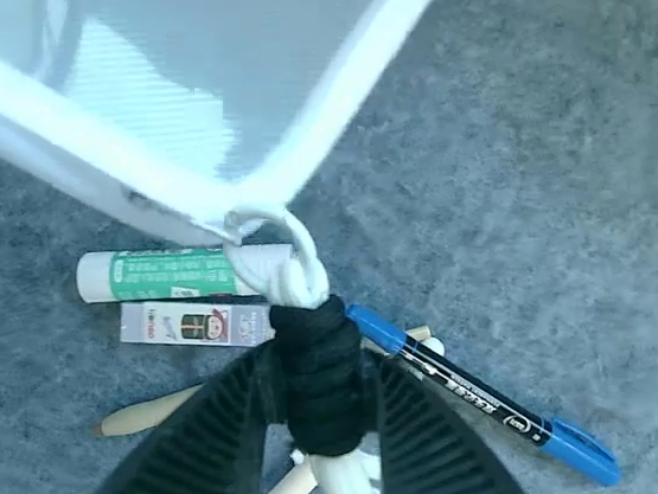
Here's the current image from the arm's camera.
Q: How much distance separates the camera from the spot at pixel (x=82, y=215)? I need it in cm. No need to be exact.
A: 23
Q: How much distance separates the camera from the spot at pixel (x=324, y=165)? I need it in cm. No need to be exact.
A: 22
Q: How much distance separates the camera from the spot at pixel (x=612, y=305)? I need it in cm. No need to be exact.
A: 23
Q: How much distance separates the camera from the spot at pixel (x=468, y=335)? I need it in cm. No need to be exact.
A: 23
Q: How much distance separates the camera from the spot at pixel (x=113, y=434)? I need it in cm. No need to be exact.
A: 22
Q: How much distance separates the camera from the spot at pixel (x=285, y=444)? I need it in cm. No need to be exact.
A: 23
